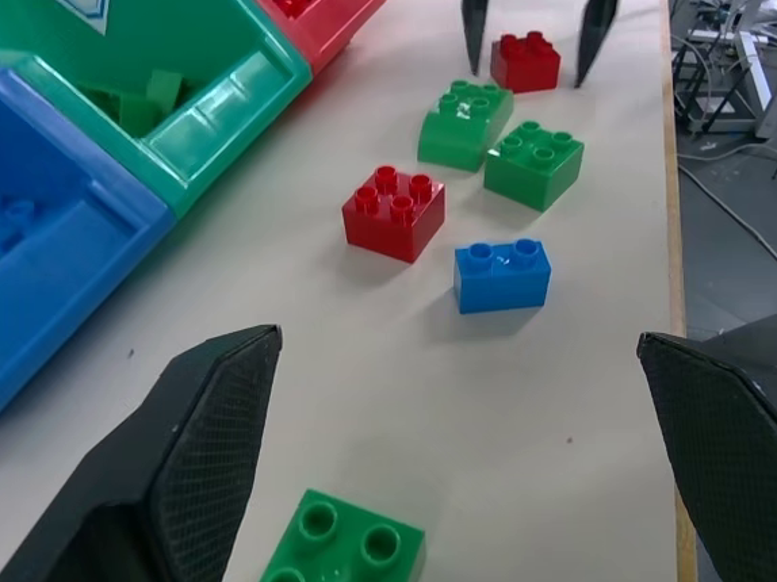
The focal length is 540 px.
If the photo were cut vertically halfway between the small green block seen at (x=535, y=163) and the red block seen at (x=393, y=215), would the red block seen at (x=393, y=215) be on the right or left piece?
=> left
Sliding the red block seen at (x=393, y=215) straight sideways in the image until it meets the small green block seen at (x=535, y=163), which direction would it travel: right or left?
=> right
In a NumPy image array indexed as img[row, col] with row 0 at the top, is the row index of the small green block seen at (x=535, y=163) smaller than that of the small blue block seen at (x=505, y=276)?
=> yes
